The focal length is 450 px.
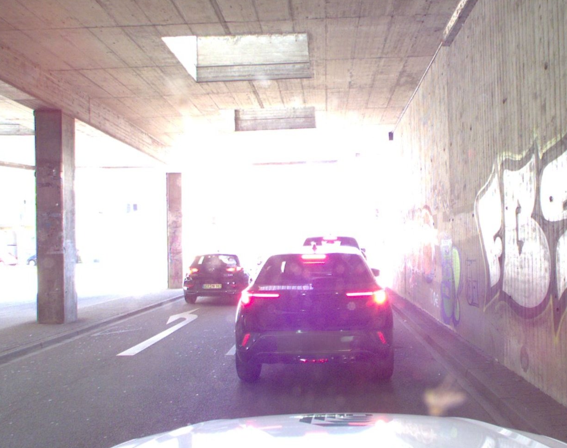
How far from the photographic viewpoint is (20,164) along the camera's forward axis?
18.7 m

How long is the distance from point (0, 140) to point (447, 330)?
14.0m

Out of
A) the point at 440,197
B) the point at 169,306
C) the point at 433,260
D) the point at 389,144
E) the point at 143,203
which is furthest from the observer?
the point at 143,203

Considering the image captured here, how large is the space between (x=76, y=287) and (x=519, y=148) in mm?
8428

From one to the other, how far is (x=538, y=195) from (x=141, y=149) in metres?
10.9

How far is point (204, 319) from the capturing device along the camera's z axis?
9422mm

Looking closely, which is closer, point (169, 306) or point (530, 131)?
point (530, 131)

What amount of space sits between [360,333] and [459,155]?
3451 millimetres

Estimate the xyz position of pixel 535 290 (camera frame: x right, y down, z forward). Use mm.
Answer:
(2519, 651, 4178)

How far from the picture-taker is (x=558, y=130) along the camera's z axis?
3765 mm

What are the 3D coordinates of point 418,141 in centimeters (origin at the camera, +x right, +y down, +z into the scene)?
(304, -180, 973)

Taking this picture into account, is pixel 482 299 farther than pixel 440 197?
No

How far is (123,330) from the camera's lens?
8433mm

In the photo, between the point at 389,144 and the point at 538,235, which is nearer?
the point at 538,235

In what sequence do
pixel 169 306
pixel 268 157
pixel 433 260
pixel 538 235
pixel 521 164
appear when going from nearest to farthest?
pixel 538 235
pixel 521 164
pixel 433 260
pixel 169 306
pixel 268 157

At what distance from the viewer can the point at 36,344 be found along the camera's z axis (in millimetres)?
7204

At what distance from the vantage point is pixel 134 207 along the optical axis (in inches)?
2128

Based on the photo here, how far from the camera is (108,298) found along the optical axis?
1433cm

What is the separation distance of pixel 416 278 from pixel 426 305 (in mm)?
1145

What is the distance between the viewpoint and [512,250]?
4714 millimetres

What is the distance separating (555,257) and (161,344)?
5734 mm

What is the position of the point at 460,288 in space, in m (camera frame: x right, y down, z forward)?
(2.78, 1.00, 6.66)

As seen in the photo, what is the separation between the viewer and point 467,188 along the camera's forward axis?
630cm
